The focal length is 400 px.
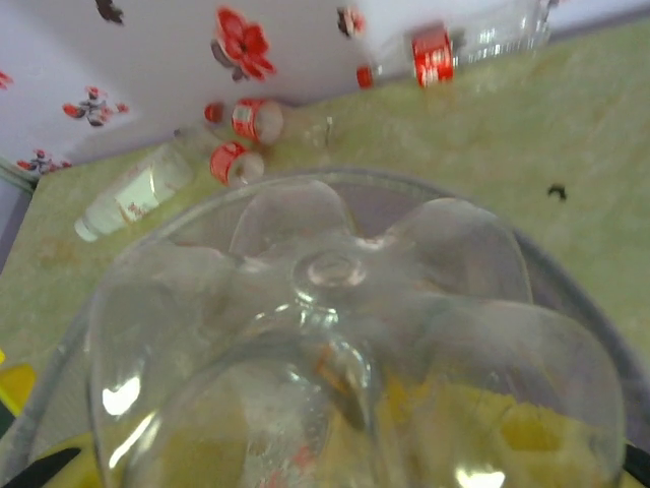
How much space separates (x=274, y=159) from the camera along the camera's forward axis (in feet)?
1.959

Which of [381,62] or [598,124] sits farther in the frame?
[381,62]

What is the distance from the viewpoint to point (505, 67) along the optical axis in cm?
52.0

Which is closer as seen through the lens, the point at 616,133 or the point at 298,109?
the point at 616,133

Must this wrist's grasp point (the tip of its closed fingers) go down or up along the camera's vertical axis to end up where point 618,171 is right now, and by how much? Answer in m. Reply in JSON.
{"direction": "up", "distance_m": 0.114}

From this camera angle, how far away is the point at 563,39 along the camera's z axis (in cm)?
50.8

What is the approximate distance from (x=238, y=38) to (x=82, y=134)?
385 millimetres

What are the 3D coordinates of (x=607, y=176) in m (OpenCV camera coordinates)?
(0.298, -0.073, 0.417)

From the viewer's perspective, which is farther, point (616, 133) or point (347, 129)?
point (347, 129)

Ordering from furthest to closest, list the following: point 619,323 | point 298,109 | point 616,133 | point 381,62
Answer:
point 298,109 → point 381,62 → point 616,133 → point 619,323

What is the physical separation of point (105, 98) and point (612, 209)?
28.89 inches

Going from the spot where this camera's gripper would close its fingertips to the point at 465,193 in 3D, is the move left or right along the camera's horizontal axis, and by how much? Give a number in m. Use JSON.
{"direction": "right", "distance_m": 0.161}

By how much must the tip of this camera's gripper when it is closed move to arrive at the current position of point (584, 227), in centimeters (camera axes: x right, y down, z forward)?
(26.3, -5.4, 31.1)

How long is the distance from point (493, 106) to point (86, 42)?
56.8 centimetres

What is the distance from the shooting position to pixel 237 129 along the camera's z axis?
0.591 metres

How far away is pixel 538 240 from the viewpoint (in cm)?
41.6

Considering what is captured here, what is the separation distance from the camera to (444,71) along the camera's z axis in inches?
20.09

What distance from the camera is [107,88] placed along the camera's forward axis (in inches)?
24.87

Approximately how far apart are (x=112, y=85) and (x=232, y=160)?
0.269 meters

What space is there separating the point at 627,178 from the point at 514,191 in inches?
4.28

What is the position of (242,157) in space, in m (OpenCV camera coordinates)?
(-0.117, -0.120, 0.540)

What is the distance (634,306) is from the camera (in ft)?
1.183

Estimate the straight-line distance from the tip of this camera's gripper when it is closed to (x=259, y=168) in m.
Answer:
0.502

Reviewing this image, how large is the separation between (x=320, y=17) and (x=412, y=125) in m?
0.187

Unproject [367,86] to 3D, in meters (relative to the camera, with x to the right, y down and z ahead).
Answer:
(0.056, -0.223, 0.559)

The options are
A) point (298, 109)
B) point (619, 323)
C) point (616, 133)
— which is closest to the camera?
point (619, 323)

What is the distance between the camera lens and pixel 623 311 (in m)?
0.362
